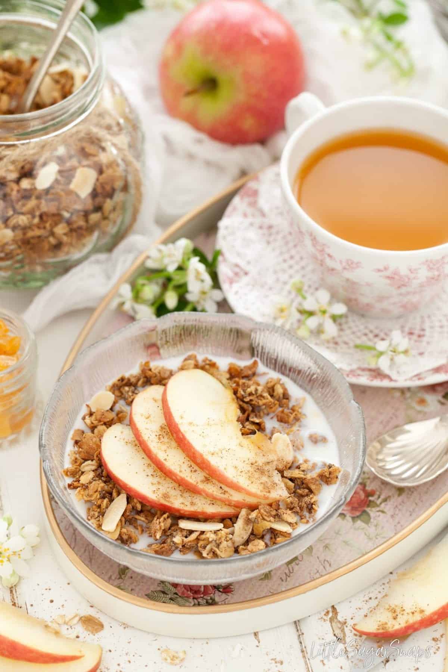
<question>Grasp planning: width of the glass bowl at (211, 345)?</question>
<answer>14 centimetres.</answer>
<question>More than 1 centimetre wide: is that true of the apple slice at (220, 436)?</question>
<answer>Yes.</answer>
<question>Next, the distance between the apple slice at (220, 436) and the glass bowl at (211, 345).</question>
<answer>7 centimetres.</answer>
